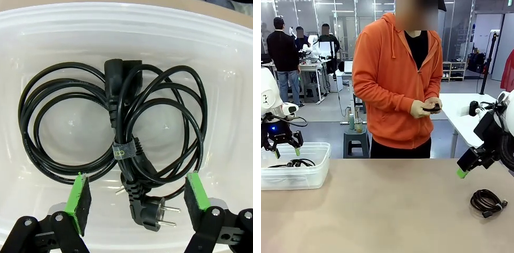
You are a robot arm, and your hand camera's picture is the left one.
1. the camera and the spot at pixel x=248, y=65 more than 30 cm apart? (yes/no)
no
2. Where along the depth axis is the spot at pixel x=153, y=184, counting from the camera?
About 20.7 cm.
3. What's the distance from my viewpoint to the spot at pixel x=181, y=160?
Somewhere near 23.1 cm.
